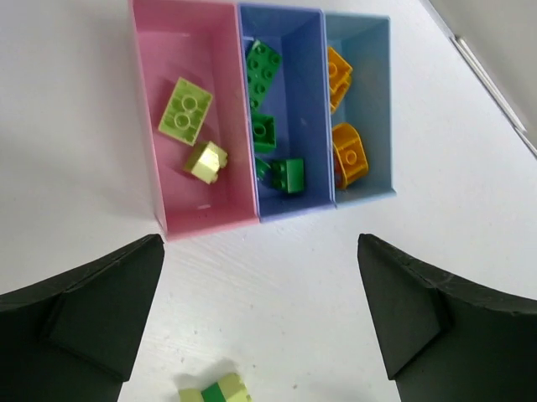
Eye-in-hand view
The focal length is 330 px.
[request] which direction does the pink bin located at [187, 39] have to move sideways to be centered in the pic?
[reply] right
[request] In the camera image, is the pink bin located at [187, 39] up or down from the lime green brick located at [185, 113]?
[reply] up
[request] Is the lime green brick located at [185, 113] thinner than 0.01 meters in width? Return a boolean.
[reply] false
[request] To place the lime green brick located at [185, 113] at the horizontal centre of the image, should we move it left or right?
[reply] right
